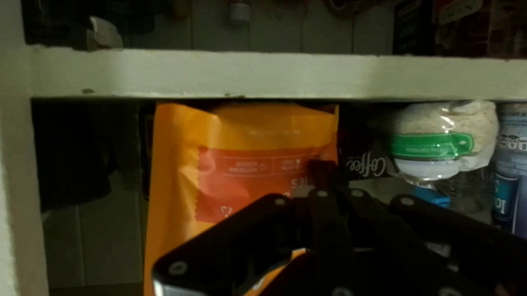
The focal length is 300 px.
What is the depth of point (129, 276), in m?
0.46
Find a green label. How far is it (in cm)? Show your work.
Position in the image: (436, 146)
Endpoints: (389, 146), (473, 146)
Apparent span = 473 − 389 = 84 px
True span ≈ 6.3 cm
Distance from the camera = focal length × true span ÷ apparent span = 300 × 6.3 ÷ 84 = 22.5 cm
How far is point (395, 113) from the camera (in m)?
0.26
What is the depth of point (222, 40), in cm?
44.5
